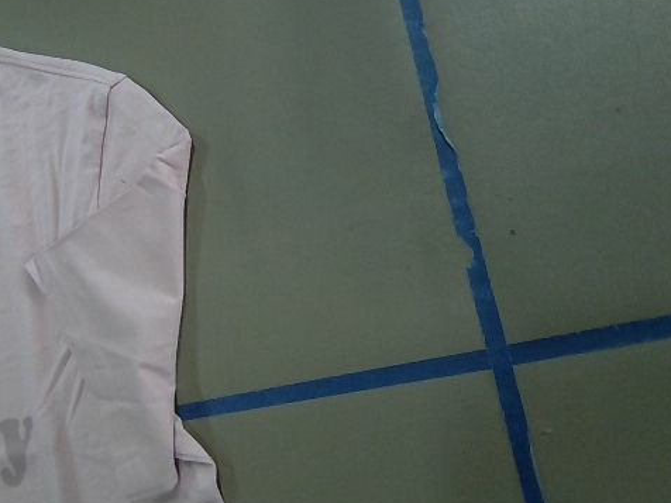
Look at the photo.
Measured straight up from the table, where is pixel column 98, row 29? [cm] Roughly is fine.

~0cm

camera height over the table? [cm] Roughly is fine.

~34cm

